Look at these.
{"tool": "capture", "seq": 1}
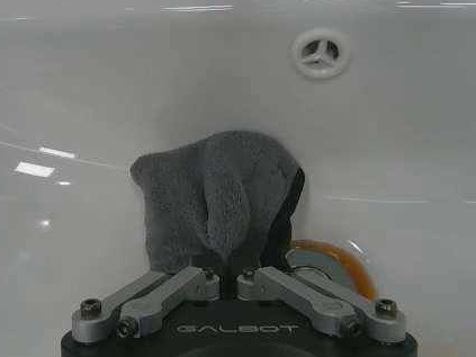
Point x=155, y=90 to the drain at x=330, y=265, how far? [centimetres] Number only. 14.5
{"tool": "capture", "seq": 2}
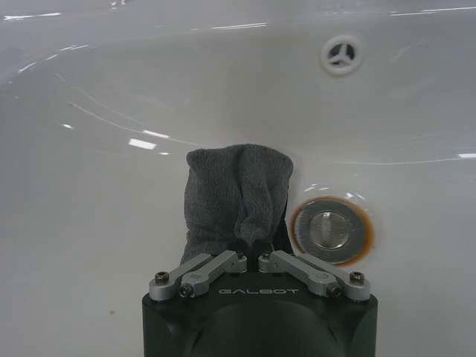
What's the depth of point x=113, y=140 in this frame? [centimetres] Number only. 27.7
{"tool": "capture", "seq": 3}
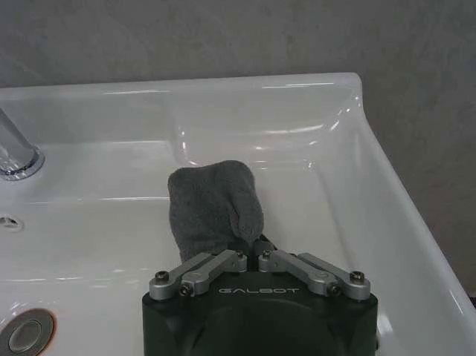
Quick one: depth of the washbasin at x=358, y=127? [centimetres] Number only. 31.6
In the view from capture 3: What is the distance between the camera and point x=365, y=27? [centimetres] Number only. 31.1
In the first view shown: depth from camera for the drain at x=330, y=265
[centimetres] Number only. 26.8
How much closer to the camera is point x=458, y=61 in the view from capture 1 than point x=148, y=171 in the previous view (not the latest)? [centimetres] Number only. 6.5
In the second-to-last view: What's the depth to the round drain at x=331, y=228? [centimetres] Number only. 24.4
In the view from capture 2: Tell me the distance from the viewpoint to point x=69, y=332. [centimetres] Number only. 22.8
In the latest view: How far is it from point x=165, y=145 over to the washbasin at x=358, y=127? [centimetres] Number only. 22.7
